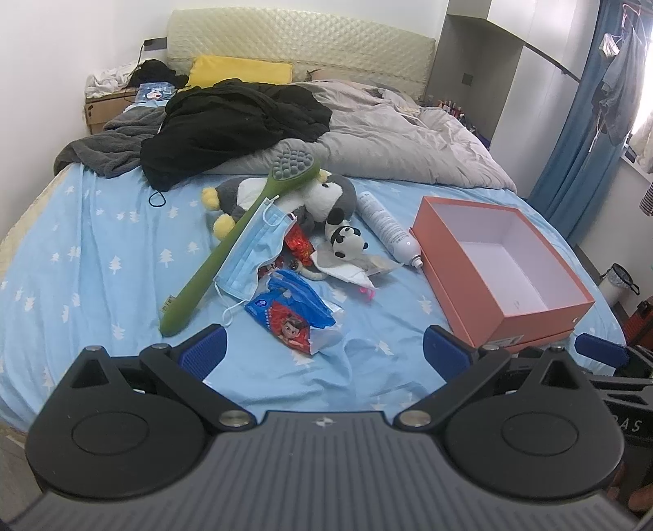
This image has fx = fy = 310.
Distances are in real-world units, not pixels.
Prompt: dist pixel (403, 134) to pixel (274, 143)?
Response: 54.8 cm

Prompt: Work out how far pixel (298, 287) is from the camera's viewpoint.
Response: 46.2 cm

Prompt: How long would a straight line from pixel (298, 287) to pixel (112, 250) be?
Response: 39.8 cm

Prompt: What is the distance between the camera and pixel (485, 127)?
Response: 189.0 cm

